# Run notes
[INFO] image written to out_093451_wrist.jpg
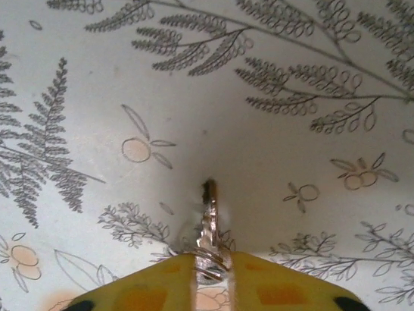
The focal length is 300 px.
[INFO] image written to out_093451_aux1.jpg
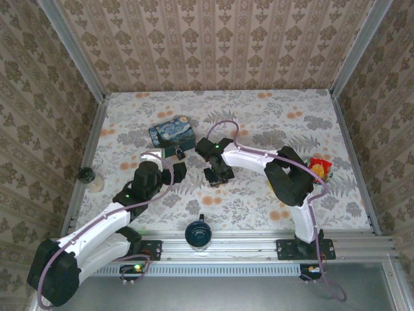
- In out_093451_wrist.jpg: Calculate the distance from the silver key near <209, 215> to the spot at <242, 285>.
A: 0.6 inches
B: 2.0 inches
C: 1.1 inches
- C
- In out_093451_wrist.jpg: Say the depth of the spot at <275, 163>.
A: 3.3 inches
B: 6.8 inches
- A
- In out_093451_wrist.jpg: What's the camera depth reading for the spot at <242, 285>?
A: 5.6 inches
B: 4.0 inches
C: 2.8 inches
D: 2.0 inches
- C
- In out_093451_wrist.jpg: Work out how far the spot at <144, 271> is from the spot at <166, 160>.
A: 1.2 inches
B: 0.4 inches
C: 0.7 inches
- A
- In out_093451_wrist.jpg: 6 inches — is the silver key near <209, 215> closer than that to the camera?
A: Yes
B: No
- A
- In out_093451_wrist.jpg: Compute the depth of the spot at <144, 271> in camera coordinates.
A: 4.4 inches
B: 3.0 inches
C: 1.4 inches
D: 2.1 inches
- B
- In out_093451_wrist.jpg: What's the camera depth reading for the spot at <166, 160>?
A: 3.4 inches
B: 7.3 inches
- A
